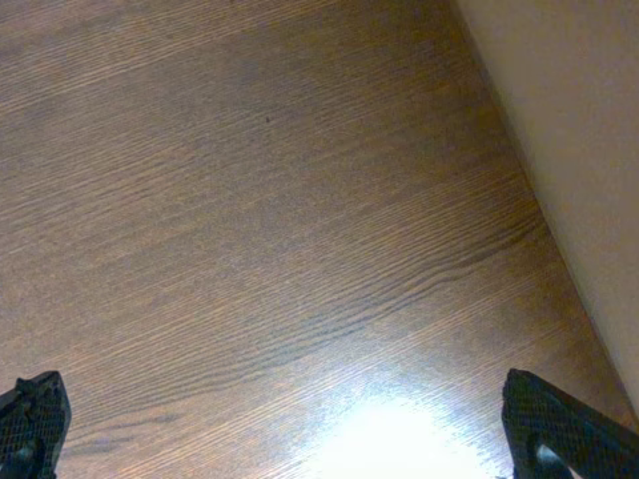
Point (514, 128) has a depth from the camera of 419 millimetres.
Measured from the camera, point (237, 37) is 368 millimetres away.
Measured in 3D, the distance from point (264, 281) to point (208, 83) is 174 millimetres.
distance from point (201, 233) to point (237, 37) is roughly 174 millimetres
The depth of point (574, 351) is 419 millimetres.
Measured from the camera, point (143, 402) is 322 millimetres away.
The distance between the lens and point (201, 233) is 345 millimetres.
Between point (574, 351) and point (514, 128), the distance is 213 millimetres.
